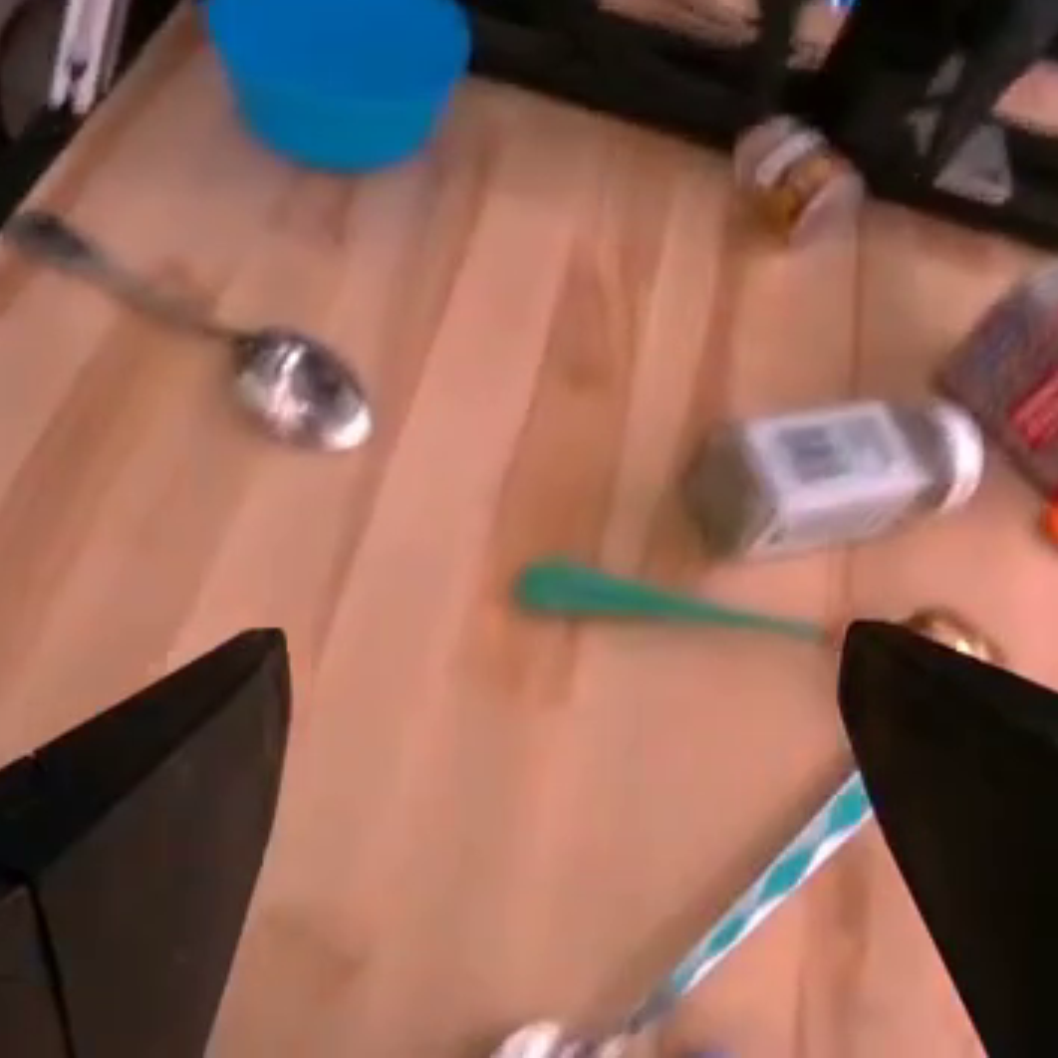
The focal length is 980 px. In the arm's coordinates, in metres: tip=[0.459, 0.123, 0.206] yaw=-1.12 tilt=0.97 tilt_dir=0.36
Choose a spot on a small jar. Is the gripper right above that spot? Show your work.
Small jar: pixel (796, 177)
Going straight down, the gripper lands at: (444, 991)
Error right in the image ≈ 0.154 m
Error up in the image ≈ 0.350 m
Image right, in the arm's axes = (cos(yaw), sin(yaw)) = (cos(-1.12), sin(-1.12)) = (0.436, -0.900)
Image up, in the arm's axes = (-sin(yaw), cos(yaw)) = (0.900, 0.436)
Move = error right × image right + error up × image up = 0.154 × (0.436, -0.900) + 0.350 × (0.900, 0.436) = (0.382, 0.014) m
Target = tip + move = (0.459, 0.123) + (0.382, 0.014) = (0.841, 0.137) m
Distance to move = √(0.382² + 0.014²) = 0.382 m
Lined up (within 0.02 m)? 0.382 ≥ 0.02, so no
